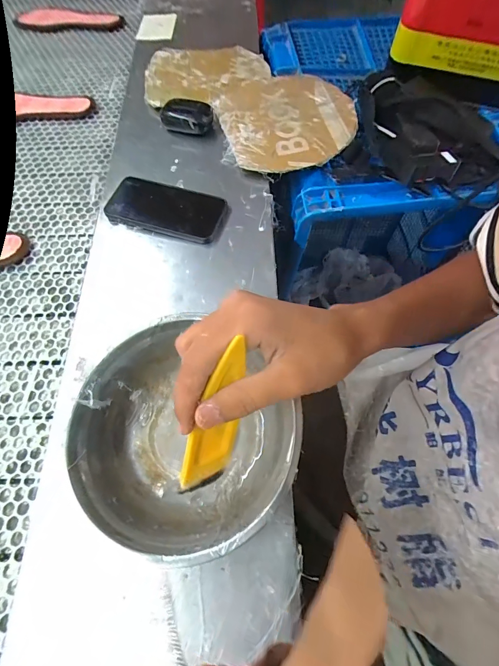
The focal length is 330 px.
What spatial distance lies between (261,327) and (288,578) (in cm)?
23.6

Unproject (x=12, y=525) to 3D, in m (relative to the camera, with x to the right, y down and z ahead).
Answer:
(-0.235, 0.190, 0.329)

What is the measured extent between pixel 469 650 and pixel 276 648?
234 mm

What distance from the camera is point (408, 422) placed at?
33.4 centimetres

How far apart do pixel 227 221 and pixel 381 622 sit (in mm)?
428

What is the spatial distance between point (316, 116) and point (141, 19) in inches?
19.11

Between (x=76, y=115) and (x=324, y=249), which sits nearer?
(x=76, y=115)

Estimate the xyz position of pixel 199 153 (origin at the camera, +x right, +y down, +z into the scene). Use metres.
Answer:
(-0.079, -0.283, 0.522)

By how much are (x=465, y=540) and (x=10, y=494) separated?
43.2cm

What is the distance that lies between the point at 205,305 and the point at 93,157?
0.36 meters

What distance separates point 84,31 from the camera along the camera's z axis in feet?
2.38

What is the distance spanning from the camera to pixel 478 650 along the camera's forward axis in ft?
0.93

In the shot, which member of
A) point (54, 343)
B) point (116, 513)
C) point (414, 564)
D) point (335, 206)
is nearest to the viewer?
point (116, 513)

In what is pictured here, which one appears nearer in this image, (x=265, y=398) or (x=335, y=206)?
(x=265, y=398)

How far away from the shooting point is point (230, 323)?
0.19 m

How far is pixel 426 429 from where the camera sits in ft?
1.03

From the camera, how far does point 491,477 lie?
242mm

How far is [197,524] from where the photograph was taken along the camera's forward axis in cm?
28.6

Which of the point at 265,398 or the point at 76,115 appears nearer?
the point at 265,398

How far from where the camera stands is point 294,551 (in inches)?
11.46

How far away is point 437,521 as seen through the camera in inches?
12.11

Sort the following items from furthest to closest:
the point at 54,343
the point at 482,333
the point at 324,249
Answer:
the point at 324,249
the point at 54,343
the point at 482,333

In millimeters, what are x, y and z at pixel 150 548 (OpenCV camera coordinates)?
(-76, 165, 254)
